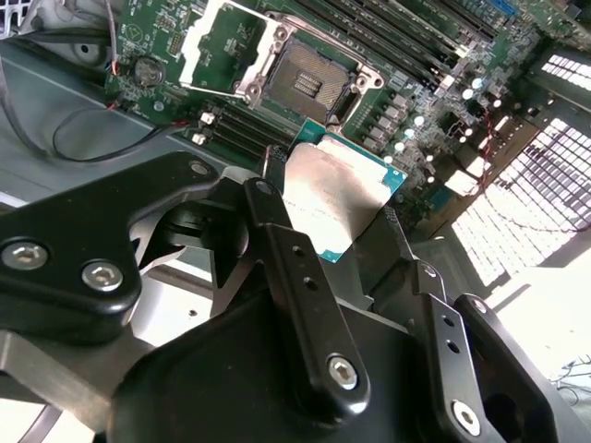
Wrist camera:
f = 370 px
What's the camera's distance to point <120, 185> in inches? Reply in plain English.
Point <120, 185> lies at roughly 3.3 inches from the camera.

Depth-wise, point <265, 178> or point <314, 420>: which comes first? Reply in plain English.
Depth-wise, of point <265, 178> and point <314, 420>, the nearer is point <314, 420>.

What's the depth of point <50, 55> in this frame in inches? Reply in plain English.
The z-distance from the camera to point <50, 55> is 11.6 inches.

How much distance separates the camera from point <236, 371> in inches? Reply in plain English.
The camera's distance to point <236, 371> comes out to 2.4 inches.

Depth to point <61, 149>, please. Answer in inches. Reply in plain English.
Point <61, 149> sits 9.2 inches from the camera.

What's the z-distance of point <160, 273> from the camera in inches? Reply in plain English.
In this image, the depth of point <160, 273> is roughly 8.0 inches.

